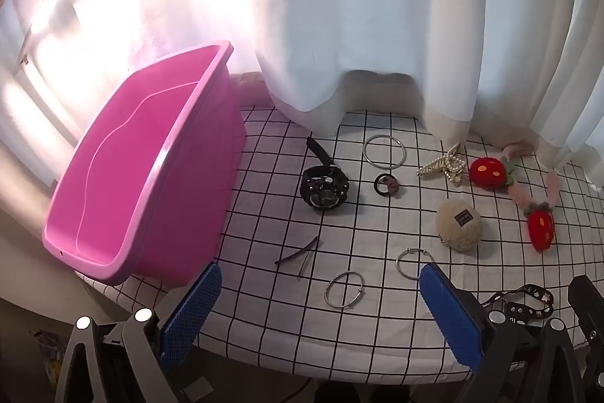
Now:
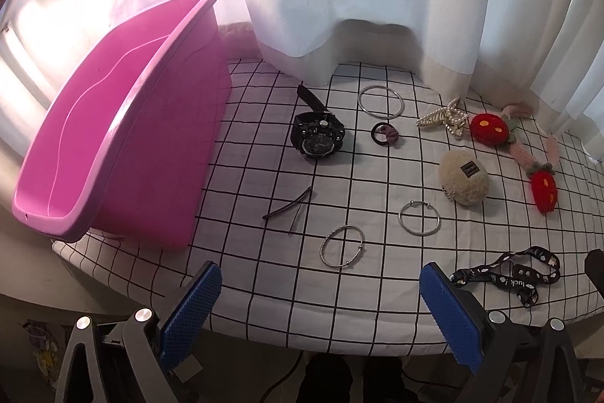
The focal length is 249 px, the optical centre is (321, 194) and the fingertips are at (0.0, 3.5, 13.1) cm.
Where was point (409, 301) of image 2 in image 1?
[403, 338]
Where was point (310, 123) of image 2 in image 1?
[317, 178]
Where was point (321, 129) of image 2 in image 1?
[327, 185]
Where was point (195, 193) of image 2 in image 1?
[214, 237]
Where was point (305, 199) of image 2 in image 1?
[313, 247]
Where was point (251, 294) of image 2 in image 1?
[263, 328]
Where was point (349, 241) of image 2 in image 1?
[351, 285]
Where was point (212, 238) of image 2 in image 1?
[229, 279]
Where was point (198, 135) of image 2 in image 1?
[217, 183]
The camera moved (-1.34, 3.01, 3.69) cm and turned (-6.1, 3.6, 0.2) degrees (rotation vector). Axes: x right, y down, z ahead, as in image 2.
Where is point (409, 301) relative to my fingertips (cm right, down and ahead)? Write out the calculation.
Same point in image 1: (403, 338)
Lens distortion: too large to triangulate
Depth by eye ≈ 25.1 cm
Right of the camera ≈ 10.0 cm
Down from the camera ≈ 12.2 cm
From the fingertips = (right, down, depth) − fingertips = (10.0, 12.2, 25.1) − (0.0, 3.5, 13.1) = (10.0, 8.7, 12.0) cm
If I closed now, would that point be between the fingertips? no
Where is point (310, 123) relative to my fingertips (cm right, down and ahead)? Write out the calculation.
Same point in image 1: (317, 178)
Lens distortion: too large to triangulate
Depth by eye ≈ 28.6 cm
Right of the camera ≈ -1.3 cm
Down from the camera ≈ -8.4 cm
From the fingertips = (right, down, depth) − fingertips = (-1.3, -8.4, 28.6) − (0.0, 3.5, 13.1) = (-1.3, -11.9, 15.5) cm
If I closed now, would that point be between the fingertips? no
